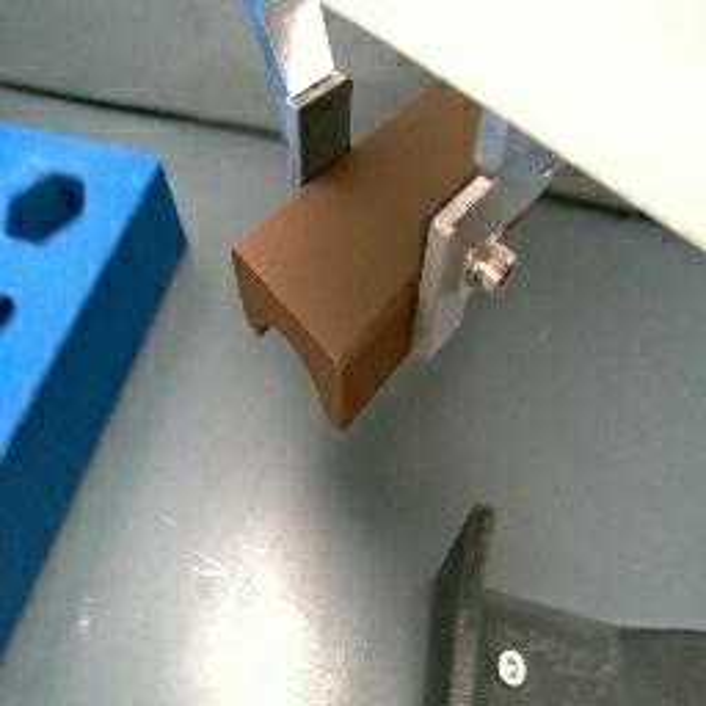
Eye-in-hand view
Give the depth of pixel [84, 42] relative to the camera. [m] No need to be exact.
~0.34 m

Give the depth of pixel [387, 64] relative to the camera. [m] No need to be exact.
~0.30 m

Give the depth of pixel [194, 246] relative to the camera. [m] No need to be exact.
~0.28 m

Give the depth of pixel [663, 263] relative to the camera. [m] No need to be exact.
~0.27 m

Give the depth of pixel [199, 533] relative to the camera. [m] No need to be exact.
~0.20 m

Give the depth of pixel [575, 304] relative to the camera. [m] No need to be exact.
~0.26 m

